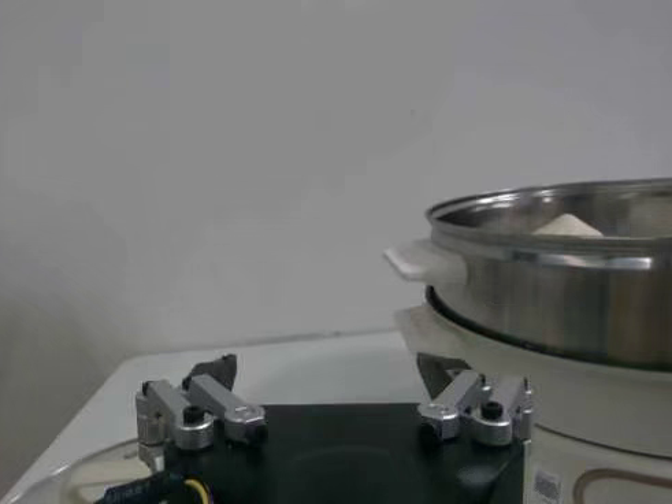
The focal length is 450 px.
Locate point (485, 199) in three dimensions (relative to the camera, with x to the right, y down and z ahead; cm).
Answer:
(15.2, -5.4, 47.2)

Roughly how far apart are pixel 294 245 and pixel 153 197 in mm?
221

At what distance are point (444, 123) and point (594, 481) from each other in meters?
0.49

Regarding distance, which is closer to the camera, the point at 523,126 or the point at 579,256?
the point at 579,256

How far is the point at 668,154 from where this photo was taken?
2.243 ft

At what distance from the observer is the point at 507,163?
2.210ft

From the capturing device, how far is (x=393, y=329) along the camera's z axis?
720mm

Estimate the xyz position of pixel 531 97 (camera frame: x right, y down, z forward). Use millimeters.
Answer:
(275, -217, 655)

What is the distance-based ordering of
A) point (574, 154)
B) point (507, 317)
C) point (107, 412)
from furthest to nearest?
1. point (574, 154)
2. point (107, 412)
3. point (507, 317)

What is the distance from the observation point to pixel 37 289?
67.0cm

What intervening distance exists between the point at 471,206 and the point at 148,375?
485mm

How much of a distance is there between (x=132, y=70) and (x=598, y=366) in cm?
63.8

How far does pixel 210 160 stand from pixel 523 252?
490mm

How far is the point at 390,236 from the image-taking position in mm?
688

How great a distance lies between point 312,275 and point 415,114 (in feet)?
0.92

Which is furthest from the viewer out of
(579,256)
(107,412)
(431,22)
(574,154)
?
(574,154)

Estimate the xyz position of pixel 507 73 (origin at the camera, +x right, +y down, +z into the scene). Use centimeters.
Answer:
(23.8, -24.9, 64.5)

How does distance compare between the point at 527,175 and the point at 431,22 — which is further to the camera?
the point at 527,175

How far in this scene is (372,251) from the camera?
69.1 cm

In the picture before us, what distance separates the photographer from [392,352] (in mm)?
642

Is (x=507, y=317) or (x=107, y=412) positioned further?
(x=107, y=412)

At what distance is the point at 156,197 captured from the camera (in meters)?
0.65

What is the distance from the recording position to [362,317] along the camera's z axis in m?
0.71
